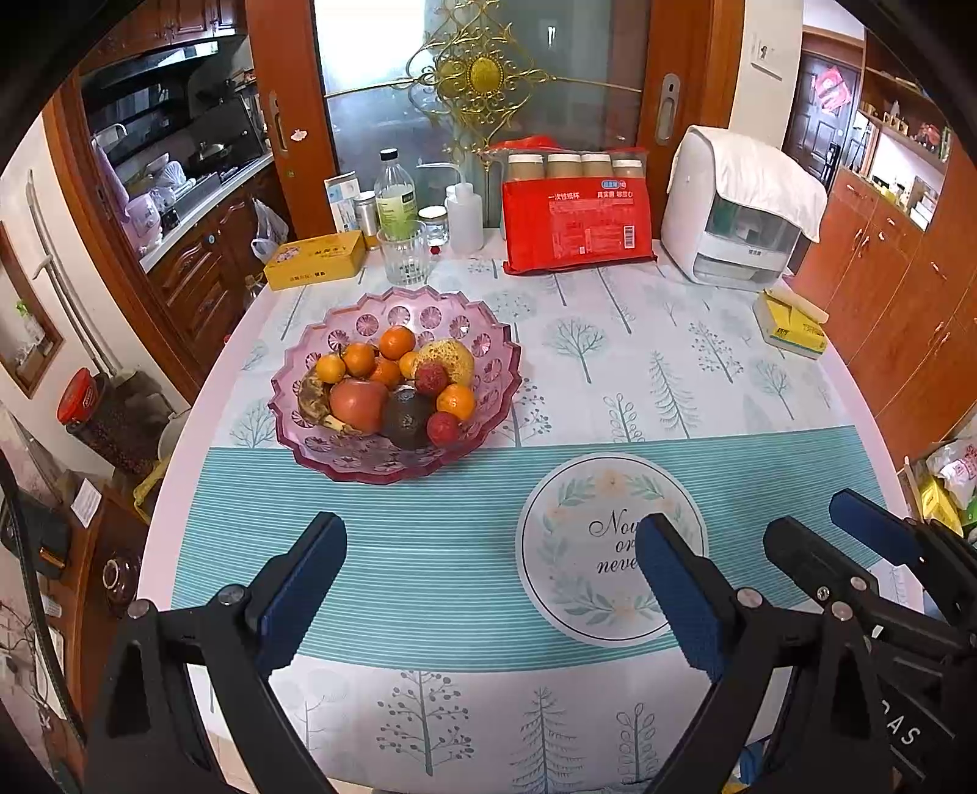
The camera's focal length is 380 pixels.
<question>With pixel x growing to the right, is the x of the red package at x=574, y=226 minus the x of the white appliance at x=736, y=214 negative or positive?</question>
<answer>negative</answer>
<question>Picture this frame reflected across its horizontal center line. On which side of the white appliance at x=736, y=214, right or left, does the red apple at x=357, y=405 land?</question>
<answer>left</answer>
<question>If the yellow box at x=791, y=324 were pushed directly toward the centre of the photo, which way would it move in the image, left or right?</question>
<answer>left</answer>
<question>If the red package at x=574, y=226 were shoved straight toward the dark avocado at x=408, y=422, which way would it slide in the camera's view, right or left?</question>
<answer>left</answer>
